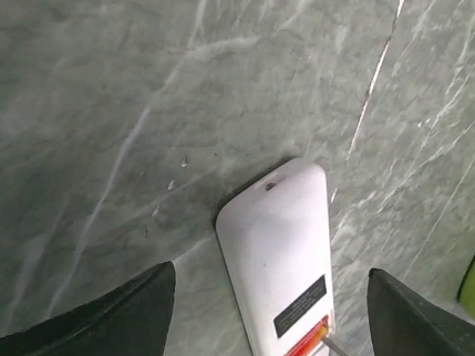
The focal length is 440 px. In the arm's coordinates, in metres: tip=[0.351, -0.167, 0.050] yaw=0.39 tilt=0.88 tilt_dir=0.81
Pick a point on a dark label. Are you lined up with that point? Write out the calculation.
Dark label: pixel (315, 293)
Where the gripper would land, going straight down: (199, 233)
Gap right in the image ≈ 0.055 m
Gap up in the image ≈ -0.056 m
Image right, in the arm's axes = (cos(yaw), sin(yaw)) = (cos(0.39), sin(0.39)) = (0.925, 0.380)
Image up, in the arm's axes = (-sin(yaw), cos(yaw)) = (-0.380, 0.925)
Move = gap right × image right + gap up × image up = 0.055 × (0.925, 0.380) + (-0.056) × (-0.380, 0.925) = (0.072, -0.031) m
Target = tip + move = (0.351, -0.167) + (0.072, -0.031) = (0.423, -0.198) m
Distance to move = √(0.072² + (-0.031)²) = 0.078 m
Lined up (within 0.02 m)? 0.078 ≥ 0.02, so no
